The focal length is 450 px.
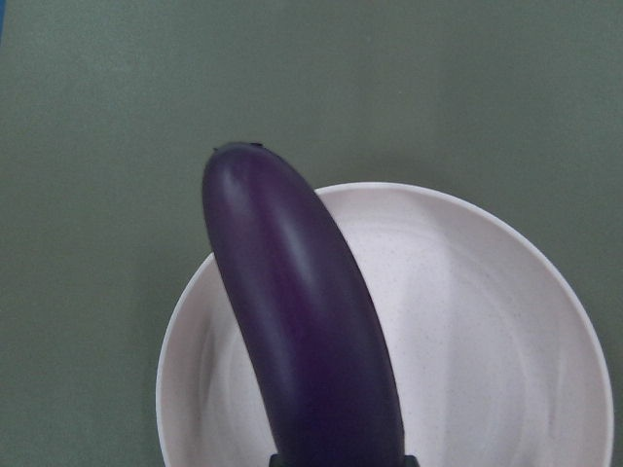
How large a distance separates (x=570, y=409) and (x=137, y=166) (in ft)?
0.793

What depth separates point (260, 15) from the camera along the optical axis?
237mm

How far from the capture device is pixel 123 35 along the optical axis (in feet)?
0.815

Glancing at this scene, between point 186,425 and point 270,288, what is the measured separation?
0.133 meters

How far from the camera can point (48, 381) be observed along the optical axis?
253 millimetres

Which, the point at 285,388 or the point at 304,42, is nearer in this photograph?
the point at 285,388

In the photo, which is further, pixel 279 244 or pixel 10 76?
pixel 10 76

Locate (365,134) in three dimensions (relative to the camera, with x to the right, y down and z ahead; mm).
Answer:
(27, -51, 228)

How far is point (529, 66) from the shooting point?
8.55 inches

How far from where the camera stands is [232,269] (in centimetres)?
12.8

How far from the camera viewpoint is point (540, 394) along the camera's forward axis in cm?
20.5

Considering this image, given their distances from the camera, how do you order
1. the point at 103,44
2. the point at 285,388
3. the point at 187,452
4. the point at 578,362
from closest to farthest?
the point at 285,388
the point at 578,362
the point at 187,452
the point at 103,44

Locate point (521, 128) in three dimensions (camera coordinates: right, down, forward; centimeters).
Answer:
(10.1, -5.1, 21.7)

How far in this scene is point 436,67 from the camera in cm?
22.3

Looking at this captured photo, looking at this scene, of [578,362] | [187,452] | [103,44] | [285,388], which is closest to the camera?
[285,388]

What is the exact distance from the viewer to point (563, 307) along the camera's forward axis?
18.9 centimetres

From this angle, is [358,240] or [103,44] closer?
[358,240]

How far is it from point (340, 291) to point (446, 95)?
14.3cm

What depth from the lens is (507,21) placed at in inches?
8.61

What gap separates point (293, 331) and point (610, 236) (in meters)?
0.172

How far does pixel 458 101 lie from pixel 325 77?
0.222 feet

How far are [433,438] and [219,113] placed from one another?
19.5 centimetres

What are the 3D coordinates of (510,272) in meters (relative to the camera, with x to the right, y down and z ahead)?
(0.089, 0.017, 0.201)
